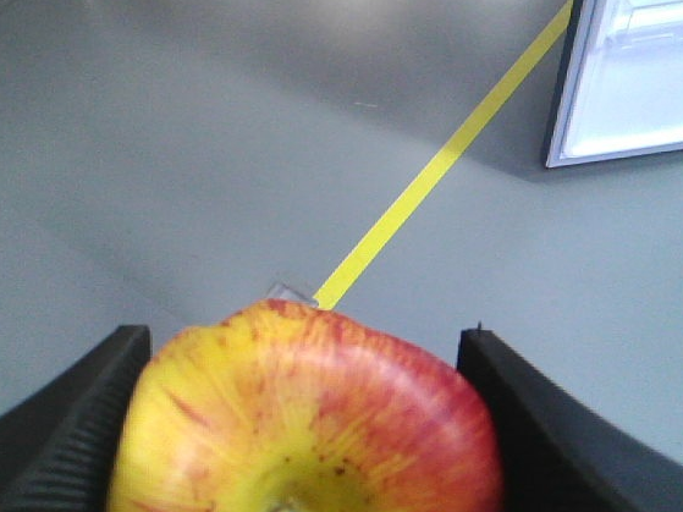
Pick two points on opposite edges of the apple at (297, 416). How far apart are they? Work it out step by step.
True size ≈ 5.0 cm
Opposite edges: (127, 416), (489, 416)
Size in pixels = 489 - 127 = 362 px
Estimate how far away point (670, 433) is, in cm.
104.4
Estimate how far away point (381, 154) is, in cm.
160.9
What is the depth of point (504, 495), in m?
0.076
